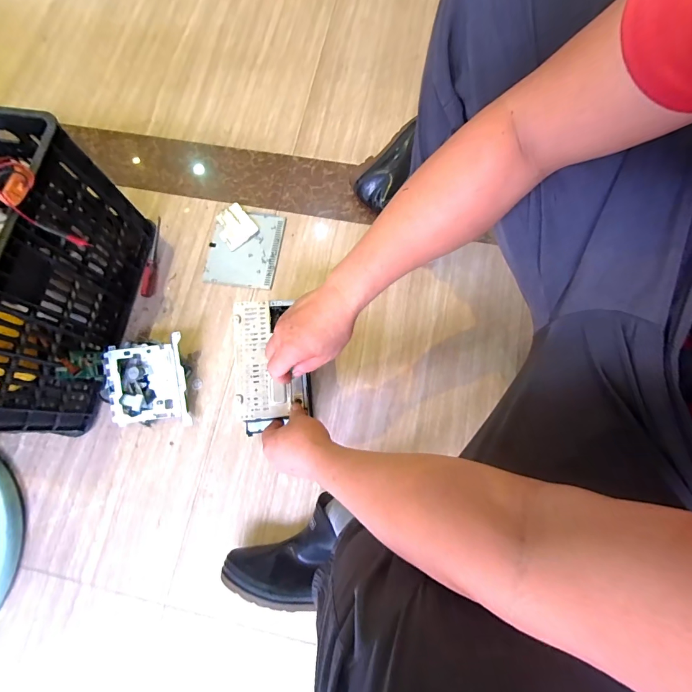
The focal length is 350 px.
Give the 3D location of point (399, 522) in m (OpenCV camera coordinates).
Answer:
(0.039, 0.131, 0.261)

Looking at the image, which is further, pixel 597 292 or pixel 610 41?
pixel 597 292

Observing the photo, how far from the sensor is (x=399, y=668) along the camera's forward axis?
207mm

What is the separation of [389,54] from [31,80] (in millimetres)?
941

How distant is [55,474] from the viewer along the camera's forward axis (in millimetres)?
696

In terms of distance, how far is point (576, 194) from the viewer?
0.36 meters

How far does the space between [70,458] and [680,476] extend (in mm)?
925

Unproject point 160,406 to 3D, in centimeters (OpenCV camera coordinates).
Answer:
(-35.5, 11.6, 67.4)

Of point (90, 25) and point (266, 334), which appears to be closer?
point (266, 334)

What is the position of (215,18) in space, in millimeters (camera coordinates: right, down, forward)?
(-362, -909, 977)

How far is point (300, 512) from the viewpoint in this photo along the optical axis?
0.65 m

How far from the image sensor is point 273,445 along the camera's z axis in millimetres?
430

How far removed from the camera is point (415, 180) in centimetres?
34.3

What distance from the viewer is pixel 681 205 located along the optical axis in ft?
0.98

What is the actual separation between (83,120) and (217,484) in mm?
966

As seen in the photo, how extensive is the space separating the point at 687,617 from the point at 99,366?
2.637 feet

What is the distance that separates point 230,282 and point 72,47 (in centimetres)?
86.0

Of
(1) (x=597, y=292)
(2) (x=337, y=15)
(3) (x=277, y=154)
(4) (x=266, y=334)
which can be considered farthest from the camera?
(2) (x=337, y=15)

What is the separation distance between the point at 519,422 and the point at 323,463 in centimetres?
19.9

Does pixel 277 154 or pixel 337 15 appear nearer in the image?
pixel 277 154

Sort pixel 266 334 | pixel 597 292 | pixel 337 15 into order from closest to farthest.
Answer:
pixel 597 292 → pixel 266 334 → pixel 337 15

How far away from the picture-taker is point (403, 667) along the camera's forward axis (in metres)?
0.21

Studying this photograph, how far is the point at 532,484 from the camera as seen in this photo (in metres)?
0.24
